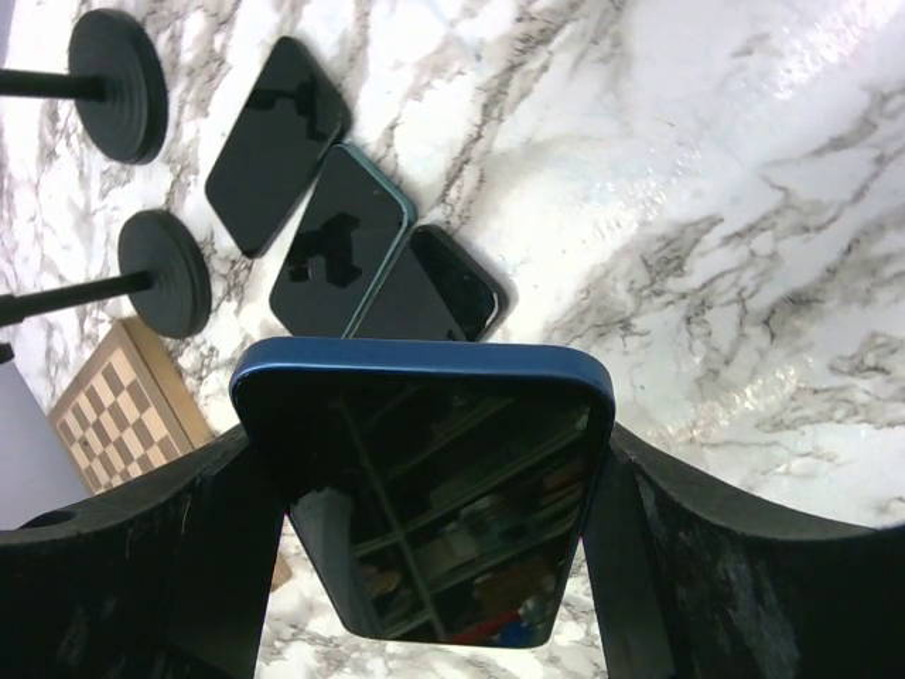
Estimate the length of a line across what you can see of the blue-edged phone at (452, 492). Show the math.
Actual size ≈ 7.1 cm
Opposite edges: (274, 485), (589, 499)
Apparent size = √((589 - 274)² + (499 - 485)²) = 315 px
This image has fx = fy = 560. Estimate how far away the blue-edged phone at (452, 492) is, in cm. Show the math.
Distance from the camera = focal length · actual size / apparent size = 560 · 7.1 / 315 = 12.6 cm
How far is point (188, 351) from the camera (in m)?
0.51
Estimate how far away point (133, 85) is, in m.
0.41
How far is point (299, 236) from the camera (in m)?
0.37
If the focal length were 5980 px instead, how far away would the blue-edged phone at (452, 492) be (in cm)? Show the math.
Distance from the camera = focal length · actual size / apparent size = 5980 · 7.1 / 315 = 134.8 cm
